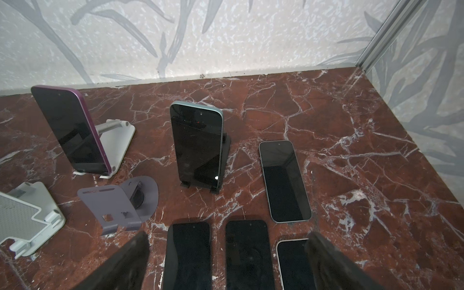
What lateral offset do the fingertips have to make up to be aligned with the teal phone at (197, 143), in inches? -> Left by 1.5in
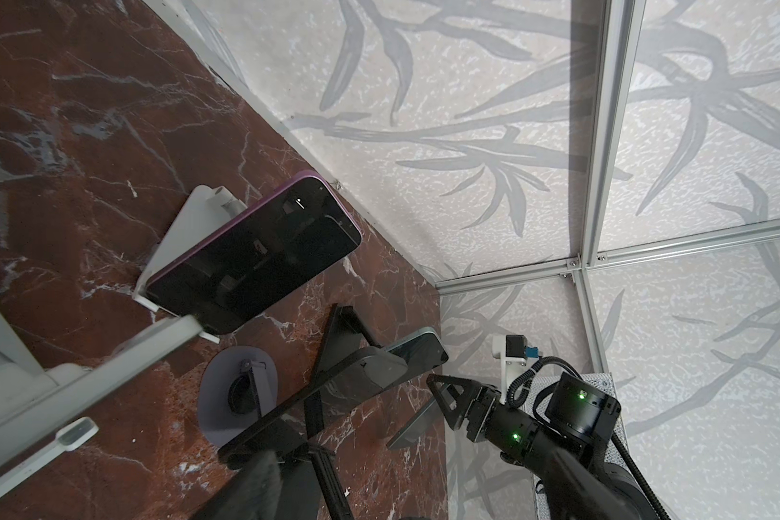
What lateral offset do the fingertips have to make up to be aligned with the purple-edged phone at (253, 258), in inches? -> Left by 4.4in
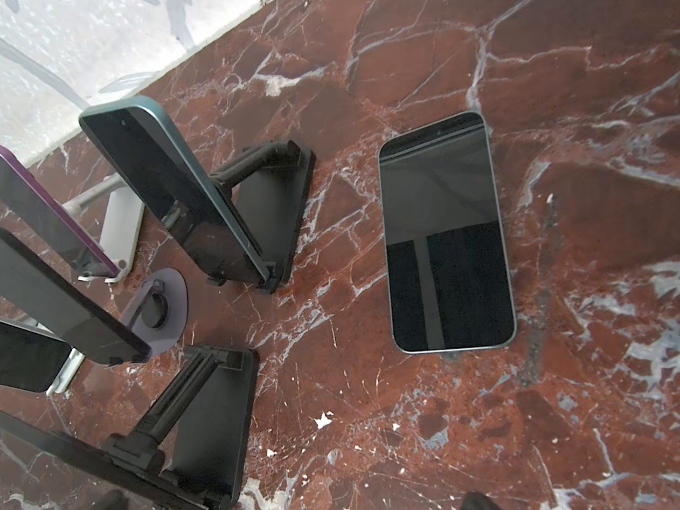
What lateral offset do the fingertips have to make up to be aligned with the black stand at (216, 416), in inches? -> Left by 2.2in
